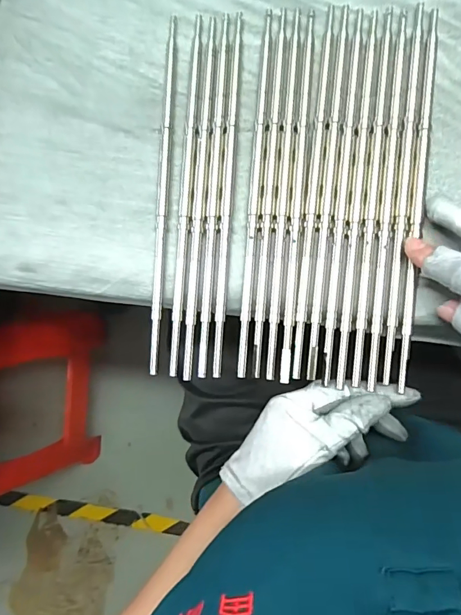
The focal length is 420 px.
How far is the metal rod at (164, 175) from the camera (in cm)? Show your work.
Edges: (173, 16), (153, 376)
True span ≈ 26.0 cm
Span in the image = √((173 - 153)² + (376 - 16)²) = 361 px
Distance from the camera = focal length × true span / span in the image = 420 × 26.0 / 361 = 30.2 cm
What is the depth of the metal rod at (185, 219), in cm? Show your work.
Edges: (201, 20), (171, 374)
True span ≈ 25.4 cm
Span in the image = √((201 - 171)² + (374 - 20)²) = 355 px
Distance from the camera = focal length × true span / span in the image = 420 × 25.4 / 355 = 30.1 cm
